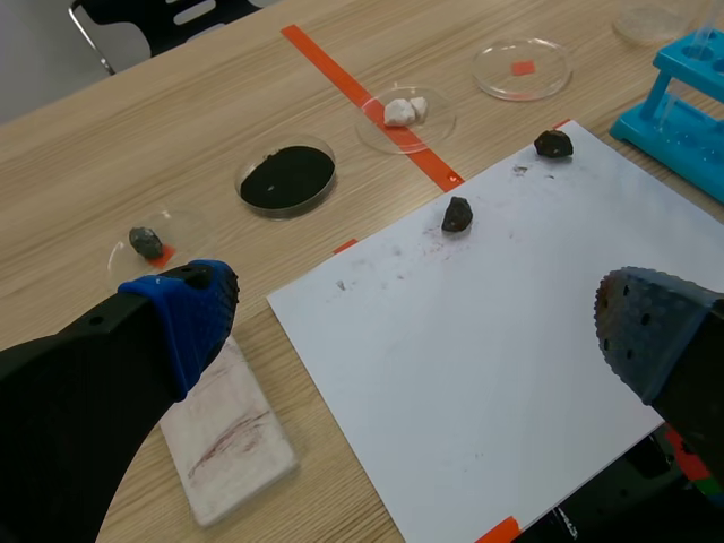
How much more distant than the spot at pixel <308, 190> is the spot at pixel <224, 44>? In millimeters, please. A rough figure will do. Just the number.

143

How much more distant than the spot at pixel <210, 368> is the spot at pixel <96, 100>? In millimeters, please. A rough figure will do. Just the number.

205

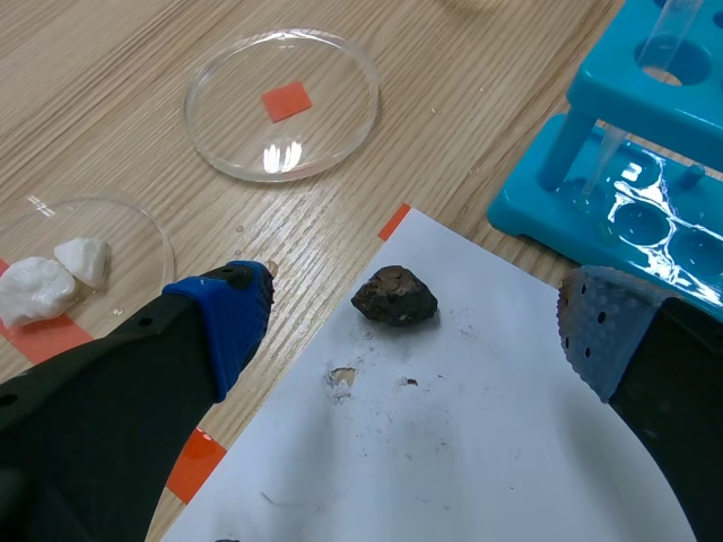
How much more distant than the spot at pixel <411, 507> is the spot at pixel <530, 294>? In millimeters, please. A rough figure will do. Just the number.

27

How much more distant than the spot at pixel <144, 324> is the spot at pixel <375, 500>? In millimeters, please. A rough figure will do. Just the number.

56

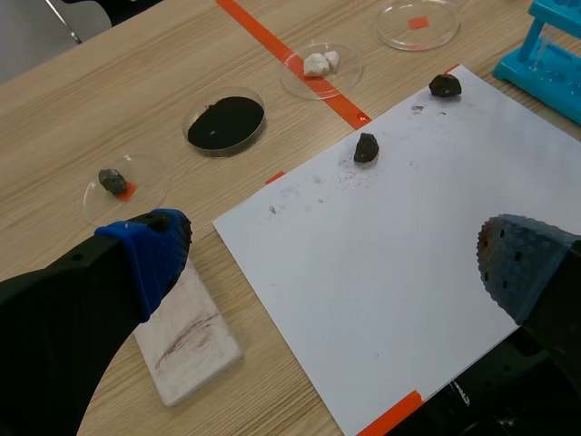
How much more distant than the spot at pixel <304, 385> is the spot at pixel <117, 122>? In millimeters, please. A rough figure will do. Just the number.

162

